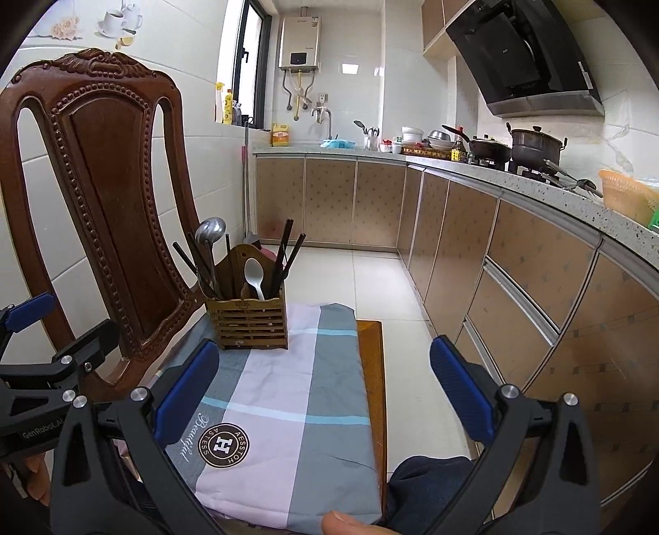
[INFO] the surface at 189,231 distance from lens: 48 cm.
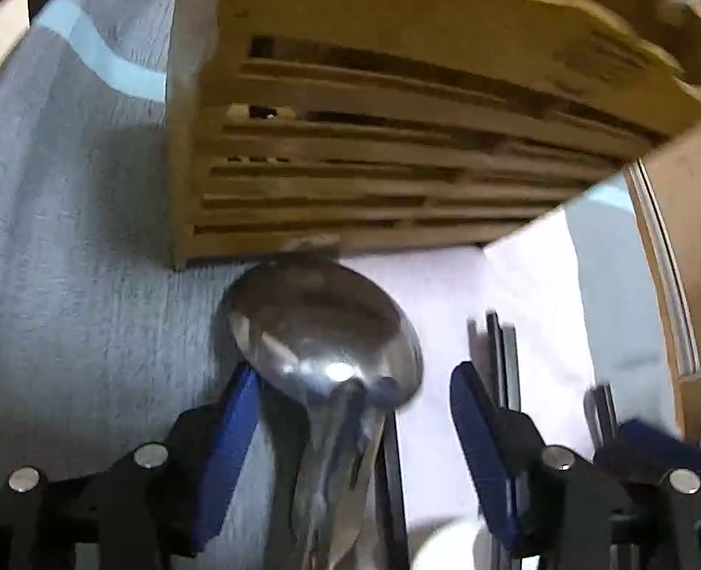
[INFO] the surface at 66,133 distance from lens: 13 cm.
